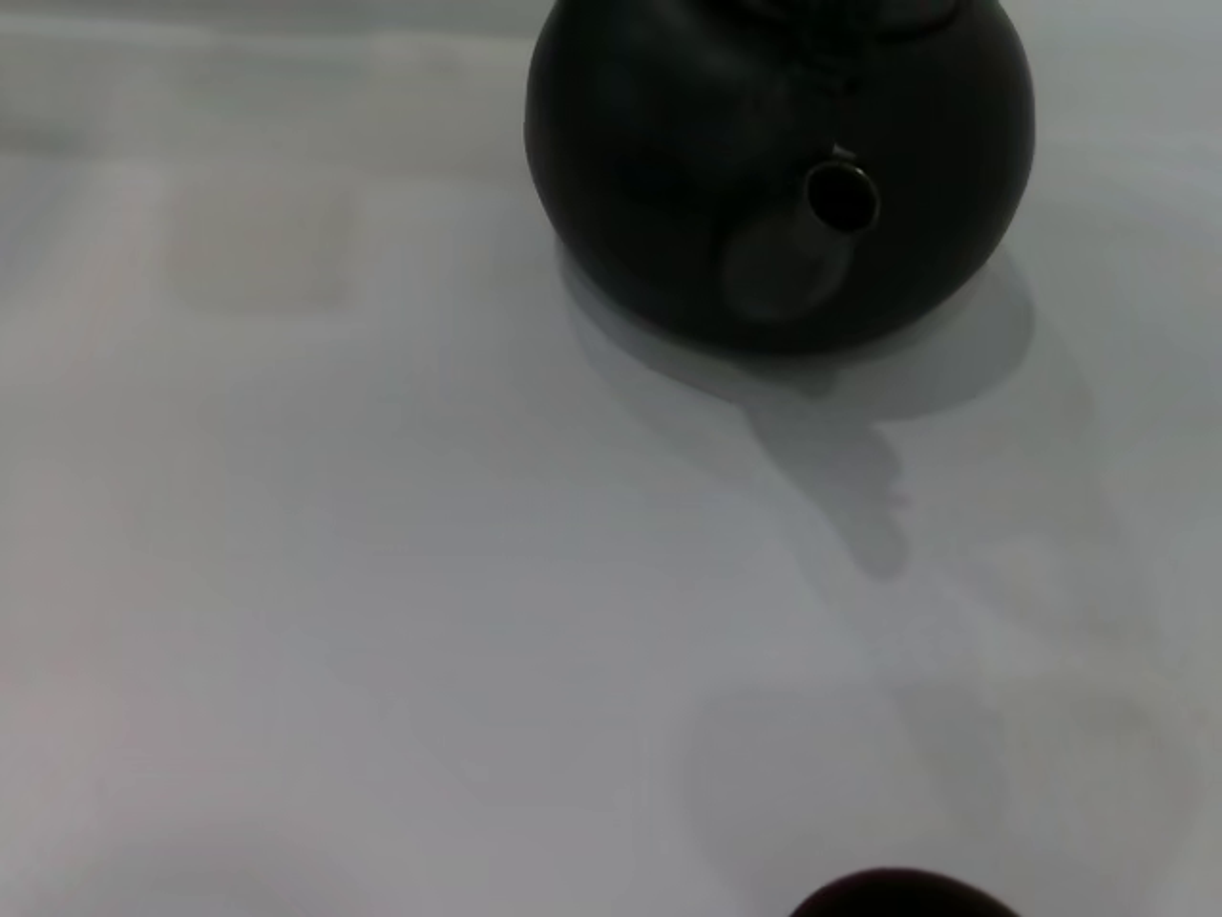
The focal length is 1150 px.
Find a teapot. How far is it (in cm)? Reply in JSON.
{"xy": [778, 176], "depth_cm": 23.5}
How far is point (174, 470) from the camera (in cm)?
25.0
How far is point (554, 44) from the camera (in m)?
0.275
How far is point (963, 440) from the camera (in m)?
0.284
